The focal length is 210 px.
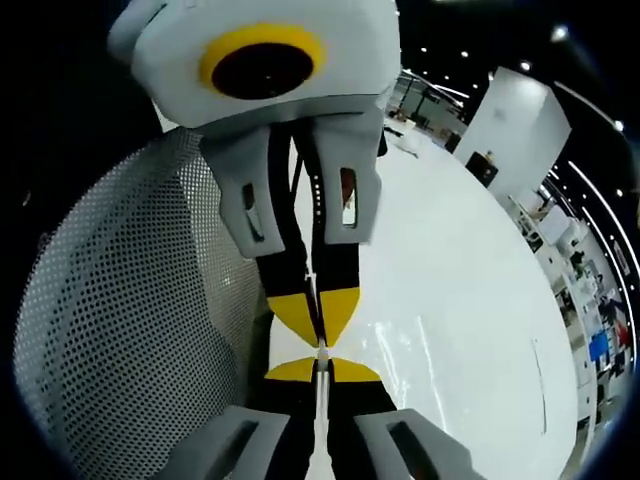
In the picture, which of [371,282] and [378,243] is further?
[378,243]

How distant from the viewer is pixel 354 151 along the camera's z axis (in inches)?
3.08

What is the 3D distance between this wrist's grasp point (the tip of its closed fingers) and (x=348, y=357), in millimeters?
82

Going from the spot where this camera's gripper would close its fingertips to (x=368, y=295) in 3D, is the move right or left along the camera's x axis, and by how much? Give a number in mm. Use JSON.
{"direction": "right", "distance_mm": 46}

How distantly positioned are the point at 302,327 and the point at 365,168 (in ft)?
0.287

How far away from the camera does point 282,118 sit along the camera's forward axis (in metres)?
0.065

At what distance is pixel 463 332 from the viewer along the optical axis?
24.9 cm

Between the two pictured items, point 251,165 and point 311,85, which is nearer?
point 311,85

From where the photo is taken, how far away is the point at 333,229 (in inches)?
3.69

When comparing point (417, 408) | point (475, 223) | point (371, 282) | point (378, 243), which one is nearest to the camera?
point (417, 408)

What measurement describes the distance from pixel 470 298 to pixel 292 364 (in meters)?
0.348

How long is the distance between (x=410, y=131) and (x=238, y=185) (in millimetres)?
1519

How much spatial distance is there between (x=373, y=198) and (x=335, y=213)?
0.70 inches

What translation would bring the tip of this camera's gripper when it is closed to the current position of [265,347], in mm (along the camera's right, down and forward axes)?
(-65, 34, 57)

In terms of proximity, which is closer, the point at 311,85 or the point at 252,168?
the point at 311,85

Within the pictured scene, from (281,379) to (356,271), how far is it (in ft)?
0.199

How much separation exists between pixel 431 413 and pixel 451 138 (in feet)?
11.728

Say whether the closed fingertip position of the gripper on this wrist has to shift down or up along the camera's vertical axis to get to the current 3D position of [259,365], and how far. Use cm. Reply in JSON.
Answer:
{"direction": "down", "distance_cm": 4.8}

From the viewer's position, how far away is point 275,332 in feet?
0.624

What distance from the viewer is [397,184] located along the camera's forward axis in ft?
1.584

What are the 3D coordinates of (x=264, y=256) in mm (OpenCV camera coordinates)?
(-27, 1, 99)

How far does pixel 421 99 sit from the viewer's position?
3.894 metres

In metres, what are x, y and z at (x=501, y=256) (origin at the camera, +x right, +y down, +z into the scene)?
(0.538, 0.004, 0.460)

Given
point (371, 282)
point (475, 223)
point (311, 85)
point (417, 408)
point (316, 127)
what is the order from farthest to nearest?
point (475, 223)
point (371, 282)
point (417, 408)
point (316, 127)
point (311, 85)

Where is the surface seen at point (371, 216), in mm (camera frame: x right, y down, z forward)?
(22, -17, 90)

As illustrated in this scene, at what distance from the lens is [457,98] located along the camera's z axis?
3280 mm

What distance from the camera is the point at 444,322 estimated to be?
0.825ft
